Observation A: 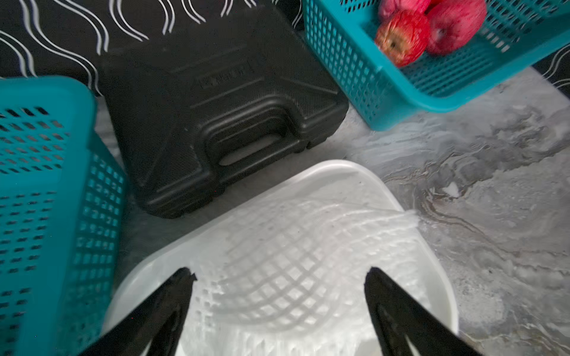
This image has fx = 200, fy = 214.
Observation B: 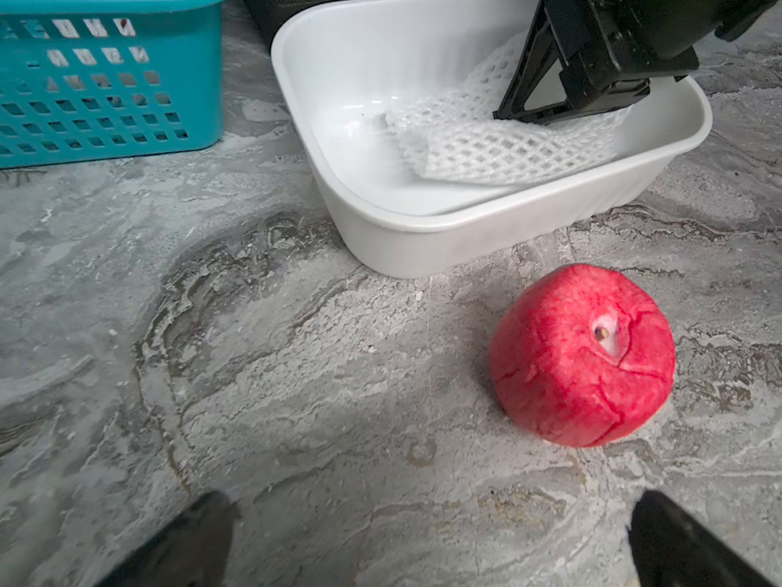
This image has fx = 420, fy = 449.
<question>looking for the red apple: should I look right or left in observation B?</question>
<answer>right</answer>
